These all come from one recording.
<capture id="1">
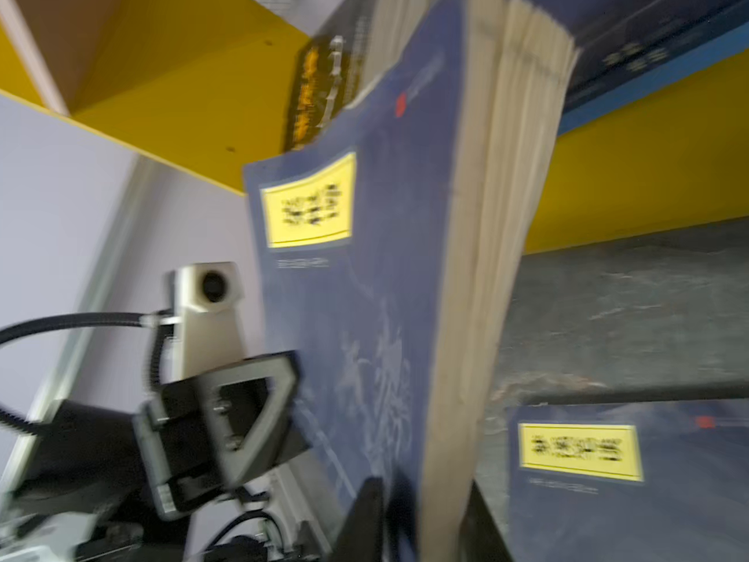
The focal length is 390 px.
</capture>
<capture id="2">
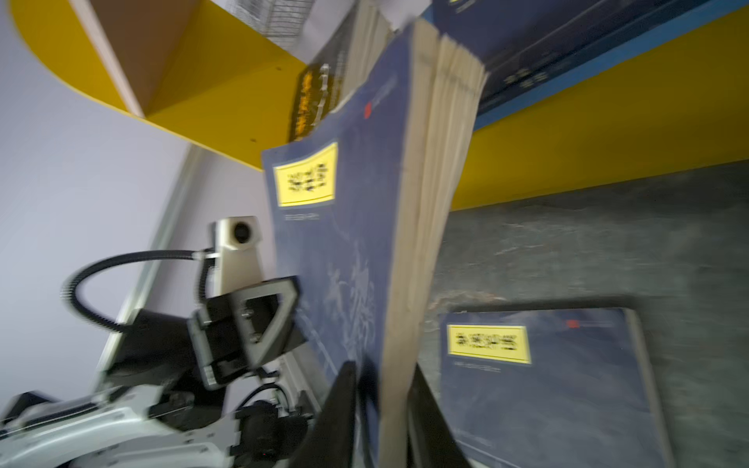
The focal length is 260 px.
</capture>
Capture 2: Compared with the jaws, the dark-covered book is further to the right in the image.
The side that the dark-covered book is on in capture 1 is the right.
